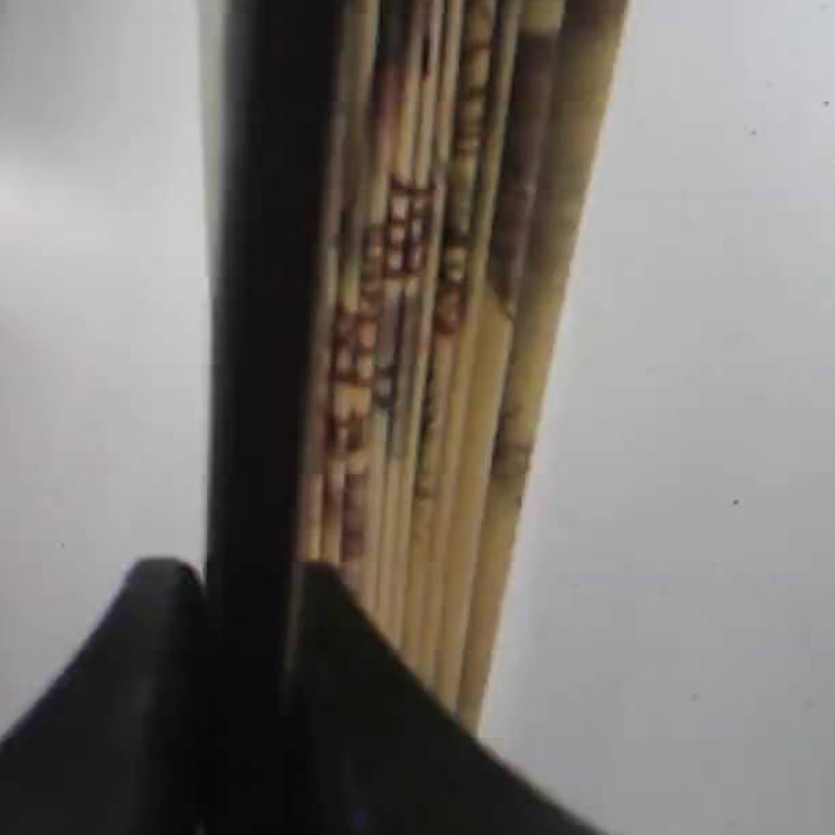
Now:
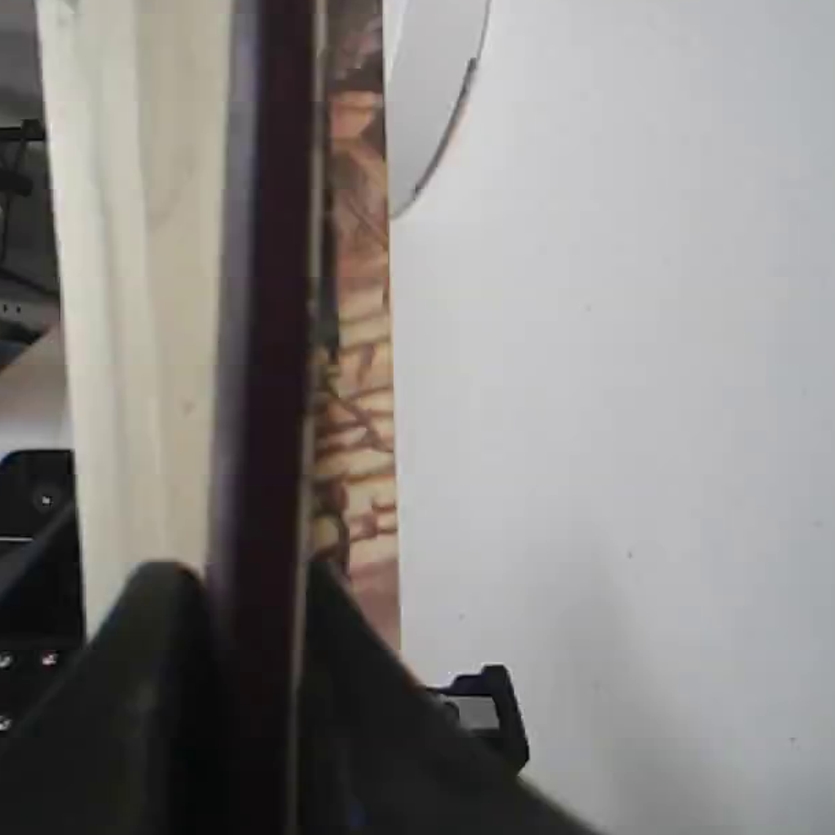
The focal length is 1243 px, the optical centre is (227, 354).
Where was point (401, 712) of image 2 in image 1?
on the gripper
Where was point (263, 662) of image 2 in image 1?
on the gripper
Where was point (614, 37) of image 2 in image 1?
out of view
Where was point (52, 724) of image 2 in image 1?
on the gripper
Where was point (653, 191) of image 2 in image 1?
out of view
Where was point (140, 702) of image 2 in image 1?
on the gripper
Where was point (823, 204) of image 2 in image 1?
out of view
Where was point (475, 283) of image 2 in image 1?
out of view
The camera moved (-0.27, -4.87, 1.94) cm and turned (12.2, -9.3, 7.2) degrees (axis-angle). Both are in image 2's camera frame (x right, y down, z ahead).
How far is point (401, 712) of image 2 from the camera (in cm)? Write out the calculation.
Same point in image 1: it moves with the camera, so can't triangulate
Estimated depth ≈ 8.6 cm
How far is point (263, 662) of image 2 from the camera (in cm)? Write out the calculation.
Same point in image 1: it moves with the camera, so can't triangulate
Estimated depth ≈ 9.6 cm
